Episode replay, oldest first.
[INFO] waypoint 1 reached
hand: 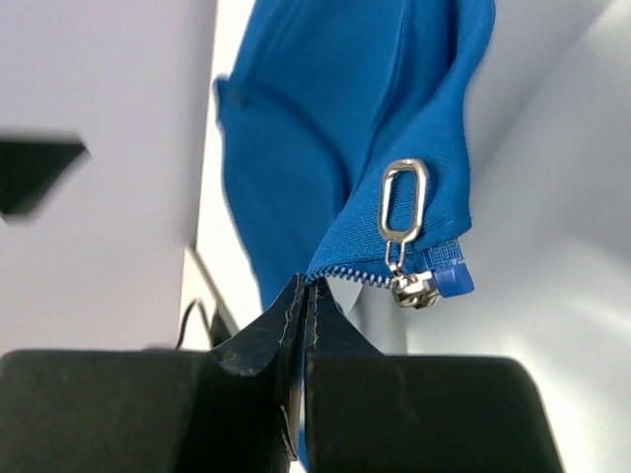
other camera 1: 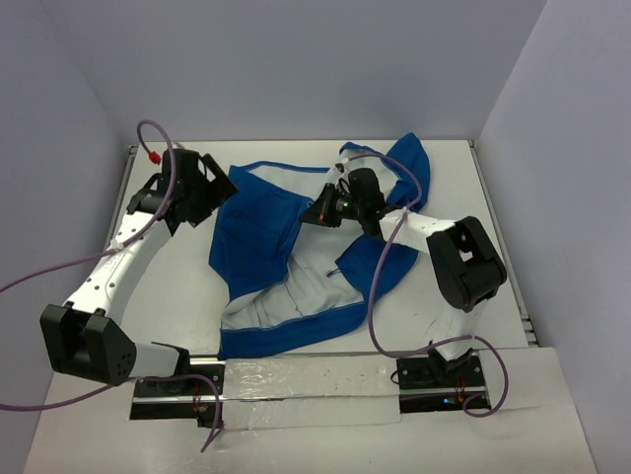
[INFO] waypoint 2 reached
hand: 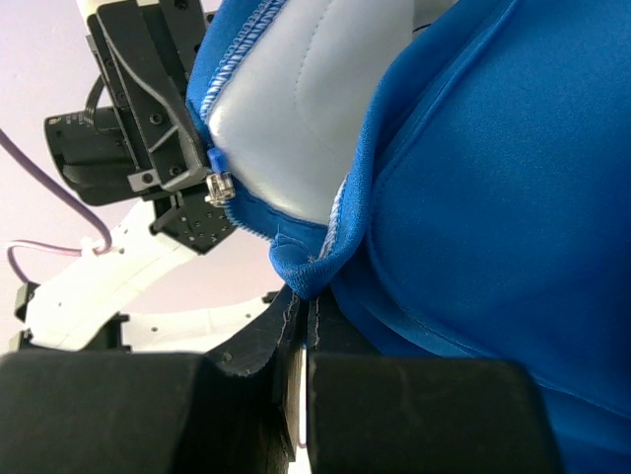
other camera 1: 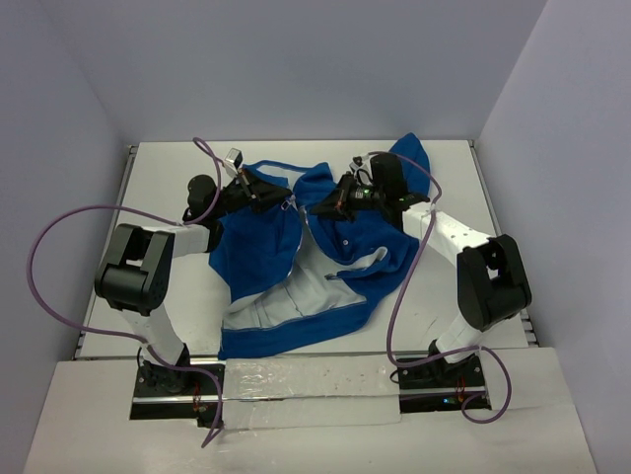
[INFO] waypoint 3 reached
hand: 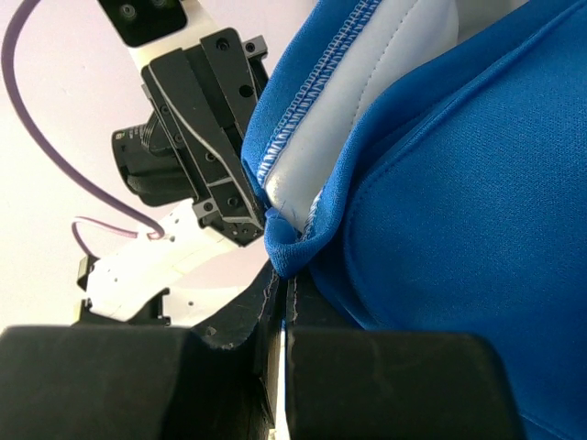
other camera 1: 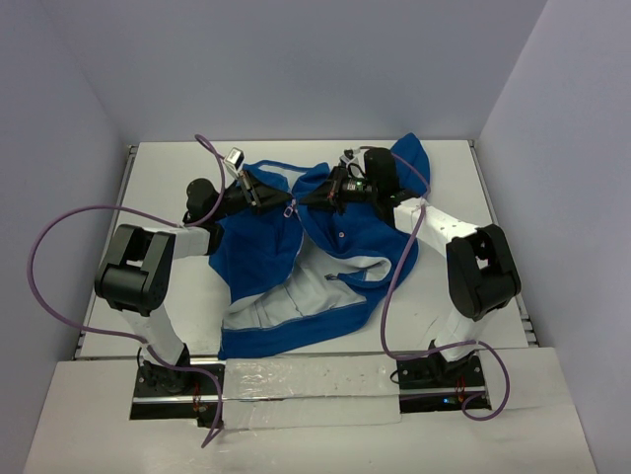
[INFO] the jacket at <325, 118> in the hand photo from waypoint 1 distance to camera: 26 cm
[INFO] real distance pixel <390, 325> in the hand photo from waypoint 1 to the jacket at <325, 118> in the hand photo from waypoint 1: 15 cm
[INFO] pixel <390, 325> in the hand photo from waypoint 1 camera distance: 26 cm
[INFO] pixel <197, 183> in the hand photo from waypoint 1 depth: 71 cm
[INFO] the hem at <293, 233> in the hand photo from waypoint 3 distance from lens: 13 cm
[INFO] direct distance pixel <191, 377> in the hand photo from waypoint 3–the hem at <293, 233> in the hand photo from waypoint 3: 10 cm
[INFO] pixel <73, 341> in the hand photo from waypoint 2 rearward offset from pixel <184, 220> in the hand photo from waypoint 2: 5 cm
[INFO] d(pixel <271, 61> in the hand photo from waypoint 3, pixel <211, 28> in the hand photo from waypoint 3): 49 cm
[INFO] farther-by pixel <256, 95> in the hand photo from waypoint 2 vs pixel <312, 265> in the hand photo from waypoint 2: 3 cm
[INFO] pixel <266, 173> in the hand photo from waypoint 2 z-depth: 16 cm
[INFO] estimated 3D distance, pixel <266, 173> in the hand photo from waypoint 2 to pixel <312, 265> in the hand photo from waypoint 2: 5 cm
